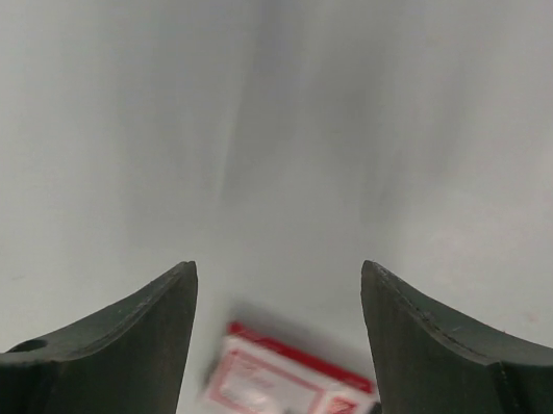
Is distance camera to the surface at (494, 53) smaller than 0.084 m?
no
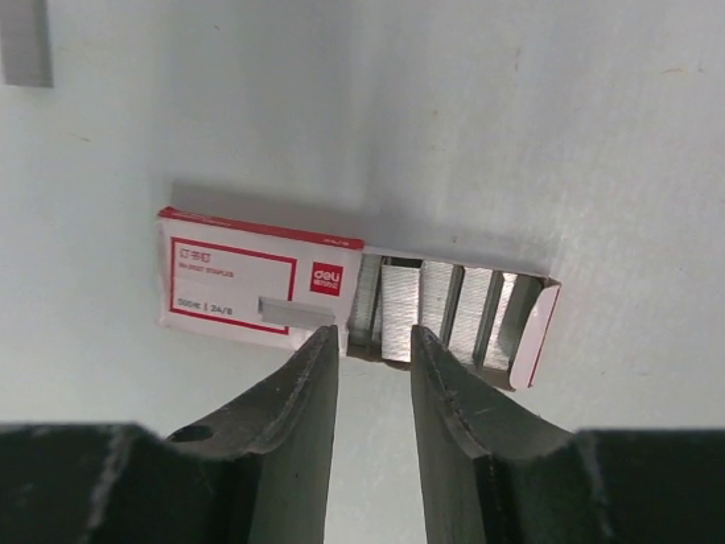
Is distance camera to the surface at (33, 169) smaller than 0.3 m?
yes
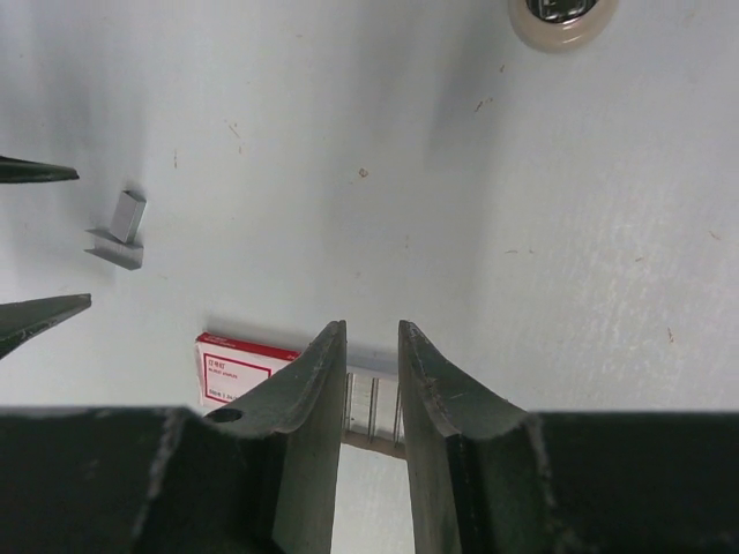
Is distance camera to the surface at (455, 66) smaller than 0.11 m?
no
